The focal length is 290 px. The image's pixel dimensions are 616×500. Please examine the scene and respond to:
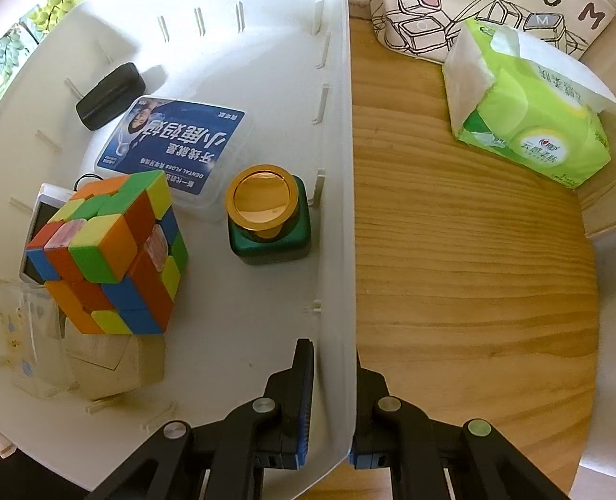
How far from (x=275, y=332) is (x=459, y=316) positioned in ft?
0.365

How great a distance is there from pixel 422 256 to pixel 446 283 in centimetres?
2.3

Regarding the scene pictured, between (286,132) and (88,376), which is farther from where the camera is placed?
(286,132)

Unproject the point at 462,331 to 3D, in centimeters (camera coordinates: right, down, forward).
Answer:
(9.5, 4.9, 15.9)

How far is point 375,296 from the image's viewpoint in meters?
0.163

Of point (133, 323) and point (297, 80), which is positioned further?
point (297, 80)

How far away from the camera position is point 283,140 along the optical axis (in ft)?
0.593

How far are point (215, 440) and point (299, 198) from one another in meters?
0.107

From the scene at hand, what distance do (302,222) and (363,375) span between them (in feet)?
0.251

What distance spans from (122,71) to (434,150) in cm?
25.5

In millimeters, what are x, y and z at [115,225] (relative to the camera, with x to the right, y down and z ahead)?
(-72, -10, 93)

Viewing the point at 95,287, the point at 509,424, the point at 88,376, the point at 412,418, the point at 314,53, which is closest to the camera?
the point at 412,418

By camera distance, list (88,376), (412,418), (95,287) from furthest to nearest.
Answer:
(88,376) > (95,287) > (412,418)

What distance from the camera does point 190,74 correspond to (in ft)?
0.651

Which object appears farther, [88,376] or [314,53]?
[314,53]

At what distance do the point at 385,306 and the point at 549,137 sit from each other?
175mm

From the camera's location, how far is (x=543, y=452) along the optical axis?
13.2 centimetres

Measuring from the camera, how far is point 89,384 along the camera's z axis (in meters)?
0.119

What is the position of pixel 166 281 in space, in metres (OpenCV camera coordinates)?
(-0.069, 0.014, 0.130)

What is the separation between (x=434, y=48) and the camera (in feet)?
0.649

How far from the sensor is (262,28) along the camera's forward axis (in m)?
0.207

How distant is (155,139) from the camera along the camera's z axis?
142mm

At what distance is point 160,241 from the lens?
126 mm
